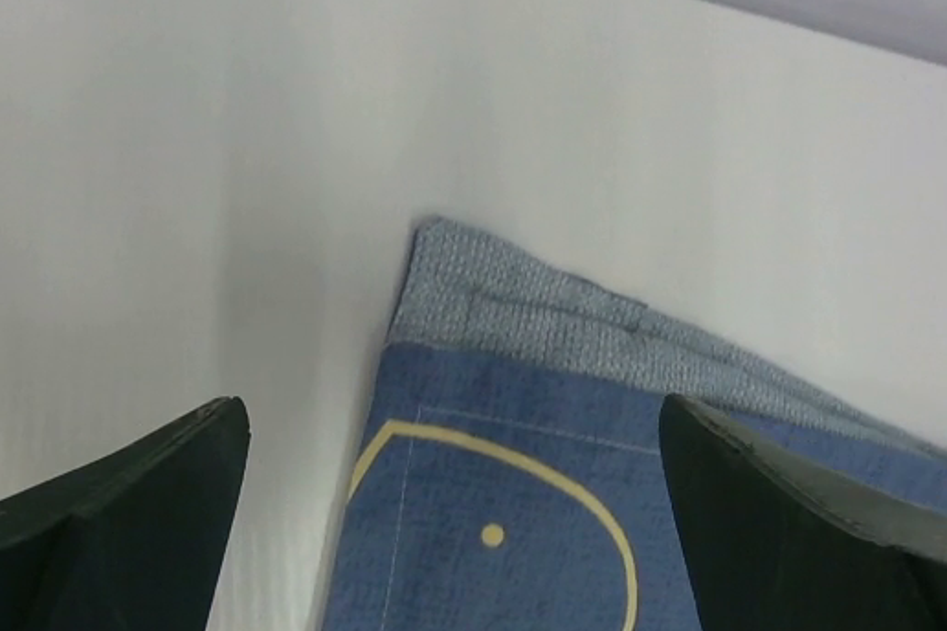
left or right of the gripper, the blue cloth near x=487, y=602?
right
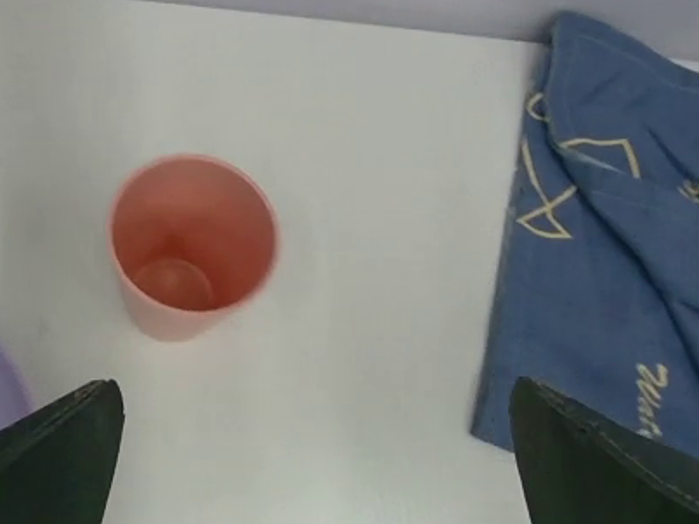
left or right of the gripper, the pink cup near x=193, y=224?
left
